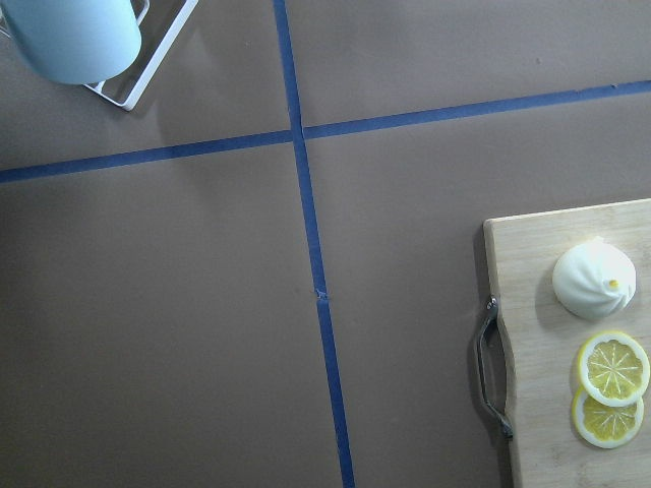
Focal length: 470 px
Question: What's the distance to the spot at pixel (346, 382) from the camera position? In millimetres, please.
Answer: I'd say 386 mm.

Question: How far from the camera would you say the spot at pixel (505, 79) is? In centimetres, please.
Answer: 39 cm, roughly.

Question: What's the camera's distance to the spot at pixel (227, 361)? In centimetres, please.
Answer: It's 38 cm away.

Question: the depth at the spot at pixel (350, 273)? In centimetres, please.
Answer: Maybe 39 cm.

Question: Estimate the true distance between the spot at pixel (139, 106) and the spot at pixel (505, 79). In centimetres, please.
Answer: ~30 cm

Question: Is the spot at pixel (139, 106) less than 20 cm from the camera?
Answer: no

